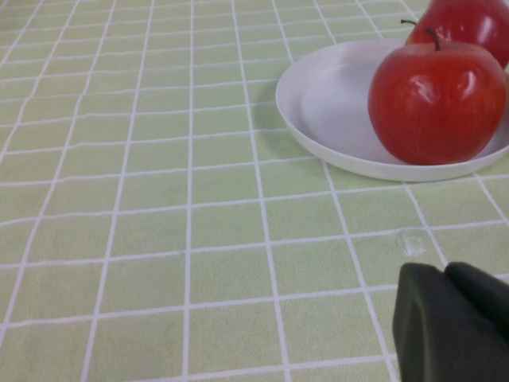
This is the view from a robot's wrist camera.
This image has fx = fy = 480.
Would you be wrong to say the apple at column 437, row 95 is in neither the centre nor the left of the picture?
Options: no | yes
no
Suppose the robot wants the apple dead centre in its view. Should it rotate the camera left or right?
Options: left | right
right
